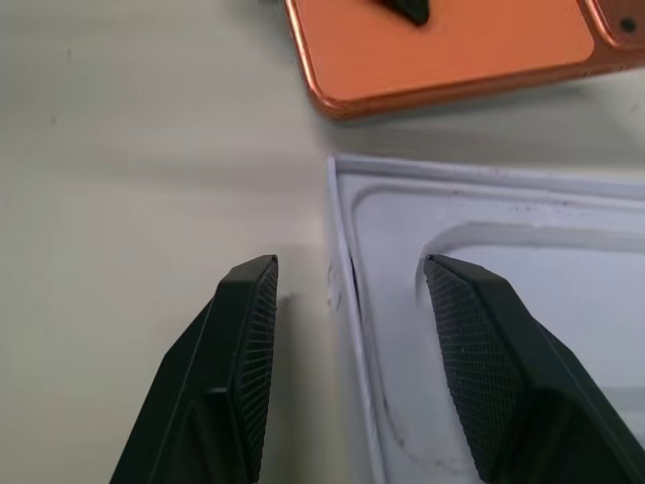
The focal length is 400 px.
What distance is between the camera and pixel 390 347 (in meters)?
0.097

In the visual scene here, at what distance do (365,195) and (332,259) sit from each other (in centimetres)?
2.3

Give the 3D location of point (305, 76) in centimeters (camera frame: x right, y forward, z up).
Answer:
(-0.4, 12.6, 5.3)

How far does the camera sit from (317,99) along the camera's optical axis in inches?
4.84

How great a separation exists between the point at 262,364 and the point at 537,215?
4.07 inches

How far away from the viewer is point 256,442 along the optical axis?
0.228ft

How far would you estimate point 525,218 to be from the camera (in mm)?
127

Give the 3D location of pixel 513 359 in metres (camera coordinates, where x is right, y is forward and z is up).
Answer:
(0.030, 0.061, -0.018)

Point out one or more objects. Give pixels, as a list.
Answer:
- white insert (565, 293)

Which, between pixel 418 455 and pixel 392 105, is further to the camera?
pixel 392 105

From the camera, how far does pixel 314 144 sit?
0.144 m

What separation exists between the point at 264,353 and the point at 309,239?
4.8cm

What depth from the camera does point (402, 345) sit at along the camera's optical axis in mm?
98

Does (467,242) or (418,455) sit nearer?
(418,455)

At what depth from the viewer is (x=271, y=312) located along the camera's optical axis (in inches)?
3.50

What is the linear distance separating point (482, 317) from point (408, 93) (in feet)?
0.273

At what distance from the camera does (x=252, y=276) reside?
8.0 cm
